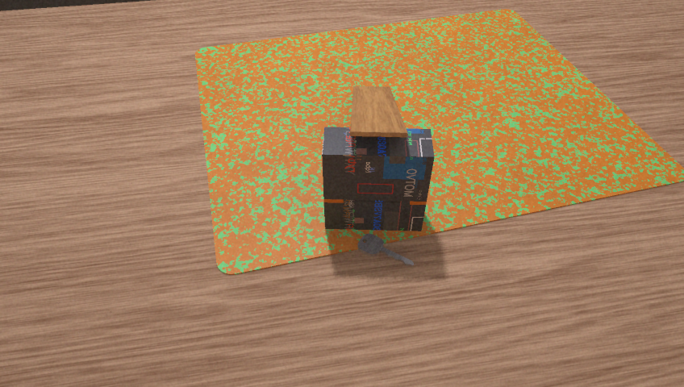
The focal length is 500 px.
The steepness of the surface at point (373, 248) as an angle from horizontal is 1 degree.
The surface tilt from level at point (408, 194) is 90 degrees.
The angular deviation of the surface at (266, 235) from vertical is 90 degrees.
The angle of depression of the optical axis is 46 degrees.
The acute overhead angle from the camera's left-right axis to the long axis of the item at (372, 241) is 32 degrees.
